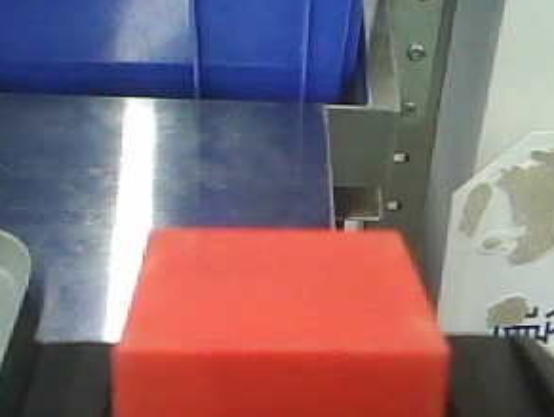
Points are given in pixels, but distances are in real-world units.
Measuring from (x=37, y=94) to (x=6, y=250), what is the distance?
0.178 meters

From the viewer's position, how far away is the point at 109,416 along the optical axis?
3.71 inches

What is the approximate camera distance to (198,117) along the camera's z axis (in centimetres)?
54.2

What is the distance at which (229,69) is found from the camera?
56.0 centimetres

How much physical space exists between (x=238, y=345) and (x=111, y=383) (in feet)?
0.059

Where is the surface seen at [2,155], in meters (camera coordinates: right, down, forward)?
(-0.148, -0.029, 0.507)

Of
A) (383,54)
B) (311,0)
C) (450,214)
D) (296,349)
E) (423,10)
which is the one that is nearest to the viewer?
(296,349)

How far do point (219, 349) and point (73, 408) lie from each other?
0.058ft

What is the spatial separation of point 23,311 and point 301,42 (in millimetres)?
232

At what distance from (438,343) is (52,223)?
0.393 meters

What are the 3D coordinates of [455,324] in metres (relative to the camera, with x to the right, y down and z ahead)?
(0.176, 0.113, 0.933)

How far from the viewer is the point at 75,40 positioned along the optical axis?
54.8 centimetres

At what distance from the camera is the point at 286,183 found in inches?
19.50

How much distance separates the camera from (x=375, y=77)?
1.934ft

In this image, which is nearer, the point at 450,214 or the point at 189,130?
the point at 189,130

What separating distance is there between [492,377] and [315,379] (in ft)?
0.074

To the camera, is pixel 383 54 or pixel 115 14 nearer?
pixel 115 14

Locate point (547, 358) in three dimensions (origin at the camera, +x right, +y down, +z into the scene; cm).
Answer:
(2.8, 1.6, 9.9)

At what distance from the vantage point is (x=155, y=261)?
10.7 cm

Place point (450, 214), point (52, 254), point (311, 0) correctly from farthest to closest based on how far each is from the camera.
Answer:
point (450, 214) → point (311, 0) → point (52, 254)

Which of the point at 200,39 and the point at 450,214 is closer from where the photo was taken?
the point at 200,39

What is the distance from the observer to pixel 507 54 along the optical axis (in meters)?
0.777

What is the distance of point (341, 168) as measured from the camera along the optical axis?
601 millimetres
